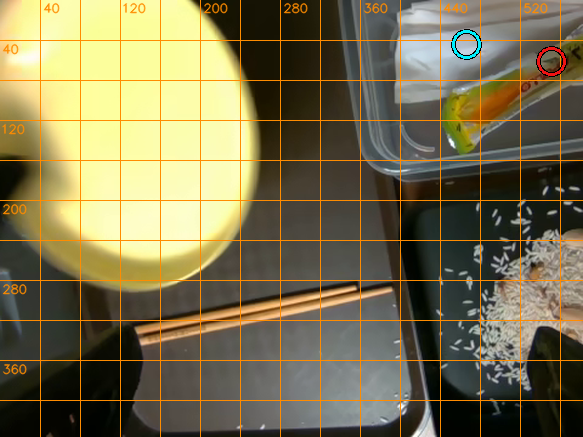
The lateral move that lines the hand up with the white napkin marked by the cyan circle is 8.9 cm right.
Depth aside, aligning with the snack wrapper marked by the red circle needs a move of 13.7 cm right and 5.8 cm up.
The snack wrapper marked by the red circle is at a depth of 24.4 cm.
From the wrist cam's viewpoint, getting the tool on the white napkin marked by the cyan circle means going up.
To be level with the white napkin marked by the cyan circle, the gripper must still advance 21.1 cm.
